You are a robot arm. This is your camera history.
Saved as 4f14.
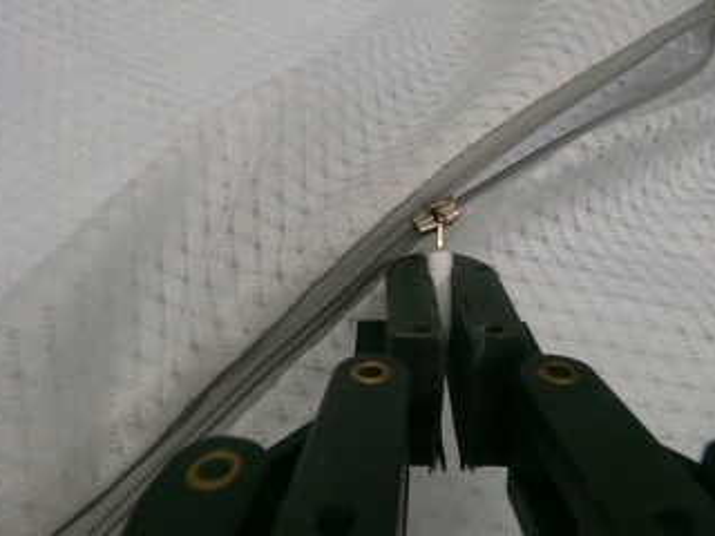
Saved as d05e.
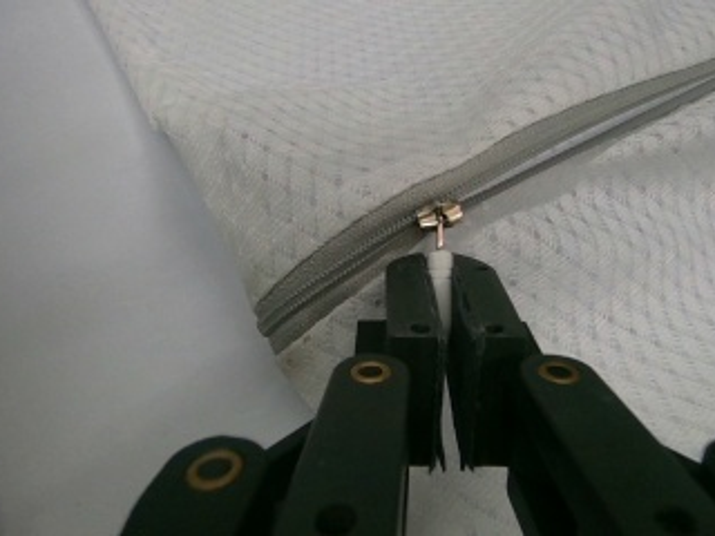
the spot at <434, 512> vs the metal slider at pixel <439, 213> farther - The metal slider at pixel <439, 213>
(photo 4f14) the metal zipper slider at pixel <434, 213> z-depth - 11.0 centimeters
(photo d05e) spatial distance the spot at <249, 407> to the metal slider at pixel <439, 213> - 6.6 centimeters
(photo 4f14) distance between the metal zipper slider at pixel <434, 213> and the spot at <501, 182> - 3.7 centimeters
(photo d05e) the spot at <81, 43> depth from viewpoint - 19.5 centimeters
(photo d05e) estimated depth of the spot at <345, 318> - 11.1 centimeters
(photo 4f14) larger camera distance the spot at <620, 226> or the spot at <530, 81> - The spot at <620, 226>
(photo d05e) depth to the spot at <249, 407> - 12.1 centimeters
